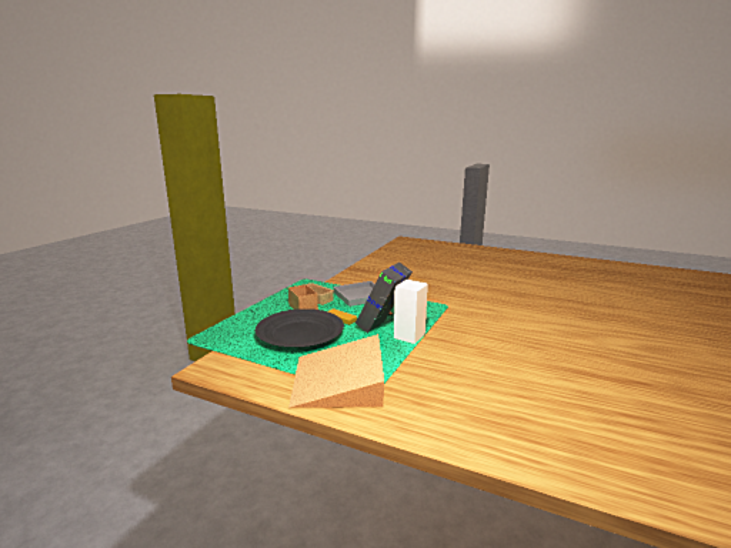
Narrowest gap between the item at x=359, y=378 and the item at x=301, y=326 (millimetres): 15
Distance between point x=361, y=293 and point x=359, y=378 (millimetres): 436
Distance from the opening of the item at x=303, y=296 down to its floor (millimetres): 41
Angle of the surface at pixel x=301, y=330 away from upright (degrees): 90
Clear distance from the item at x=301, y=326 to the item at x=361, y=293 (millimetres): 83
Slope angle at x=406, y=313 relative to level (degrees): 90
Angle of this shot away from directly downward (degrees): 71
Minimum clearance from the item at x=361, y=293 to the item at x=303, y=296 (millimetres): 73
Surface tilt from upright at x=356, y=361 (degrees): 73
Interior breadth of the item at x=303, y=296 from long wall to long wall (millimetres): 41
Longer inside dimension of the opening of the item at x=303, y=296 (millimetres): 63
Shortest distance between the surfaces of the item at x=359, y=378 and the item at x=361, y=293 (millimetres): 232
